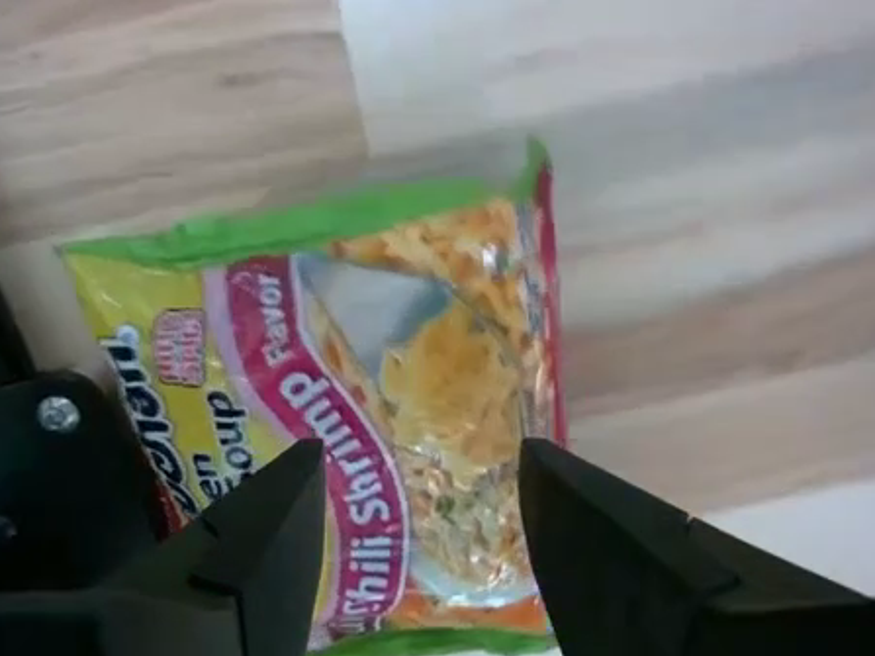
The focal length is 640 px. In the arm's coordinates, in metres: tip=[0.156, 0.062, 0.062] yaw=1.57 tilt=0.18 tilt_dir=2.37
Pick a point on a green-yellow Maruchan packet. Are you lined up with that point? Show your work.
Green-yellow Maruchan packet: at (339, 320)
Spot straight below the gripper: (390, 410)
Gap right in the picture ≈ -0.011 m
Gap up in the picture ≈ 0.021 m
Picture right, in the arm's axes = (cos(yaw), sin(yaw)) = (cos(1.57), sin(1.57)) = (0.001, 1.000)
Picture up, in the arm's axes = (-sin(yaw), cos(yaw)) = (-1.000, 0.001)
Move = gap right × picture right + gap up × picture up = -0.011 × (0.001, 1.000) + 0.021 × (-1.000, 0.001) = (-0.021, -0.011) m
Goal = tip + move = (0.156, 0.062) + (-0.021, -0.011) = (0.135, 0.051) m
Length of the move = √((-0.021)² + (-0.011)²) = 0.024 m
Lined up (within 0.02 m)? 0.024 ≥ 0.02, so no
